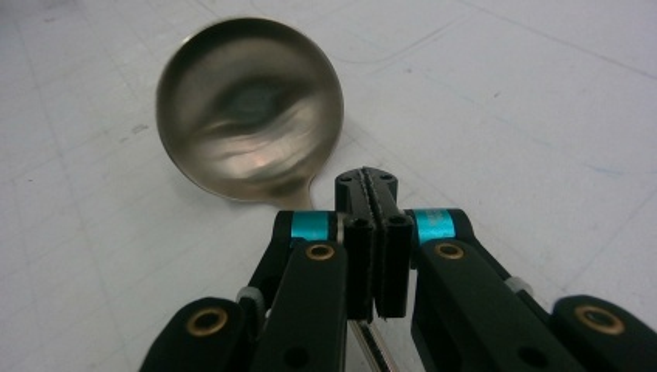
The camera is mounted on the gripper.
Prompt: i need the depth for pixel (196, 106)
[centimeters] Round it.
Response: 12

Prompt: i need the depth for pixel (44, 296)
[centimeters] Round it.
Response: 13

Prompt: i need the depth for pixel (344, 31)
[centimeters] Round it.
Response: 21

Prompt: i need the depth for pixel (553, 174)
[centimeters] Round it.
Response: 13

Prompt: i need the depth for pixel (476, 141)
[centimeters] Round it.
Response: 15

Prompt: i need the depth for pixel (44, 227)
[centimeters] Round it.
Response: 15

